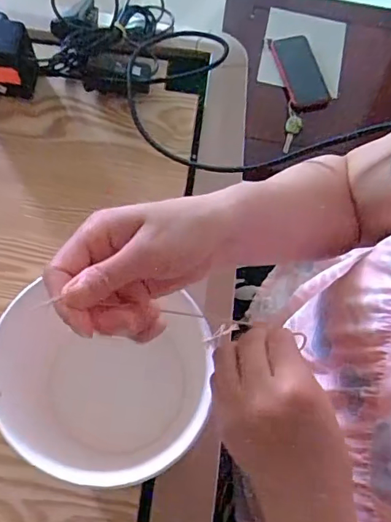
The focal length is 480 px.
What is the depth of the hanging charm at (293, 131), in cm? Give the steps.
Opposite edges: (290, 103), (283, 152)
True span ~ 9.9 cm
Span in the image = sqrt((290 - 283)**2 + (152 - 103)**2) = 49 px
Depth = focal length * true span / span in the image = 480 * 9.9 / 49 = 97.0 cm
